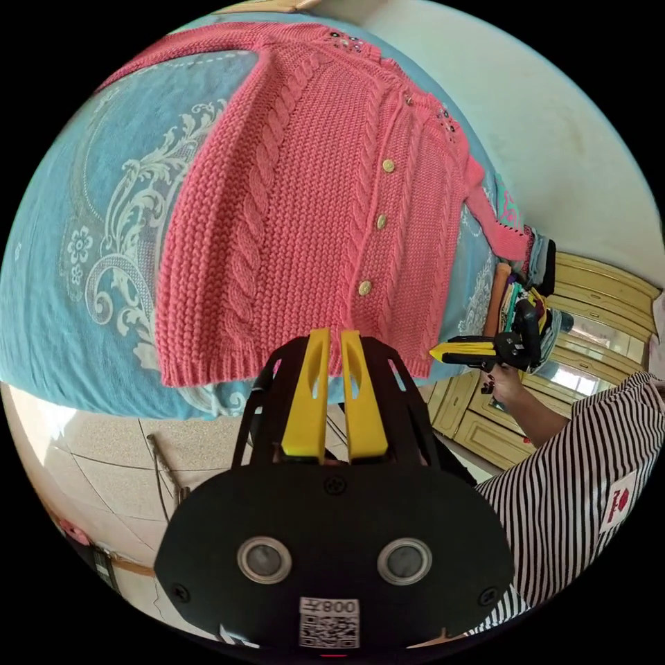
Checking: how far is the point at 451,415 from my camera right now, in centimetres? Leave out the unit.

180.7

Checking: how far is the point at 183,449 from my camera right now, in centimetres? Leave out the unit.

73.5

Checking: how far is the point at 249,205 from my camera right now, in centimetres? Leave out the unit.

16.0

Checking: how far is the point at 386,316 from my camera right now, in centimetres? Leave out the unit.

31.0

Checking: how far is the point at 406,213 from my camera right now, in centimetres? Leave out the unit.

28.1

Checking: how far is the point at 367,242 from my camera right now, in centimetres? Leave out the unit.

24.9

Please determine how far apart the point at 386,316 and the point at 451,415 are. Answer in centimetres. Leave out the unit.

209.5

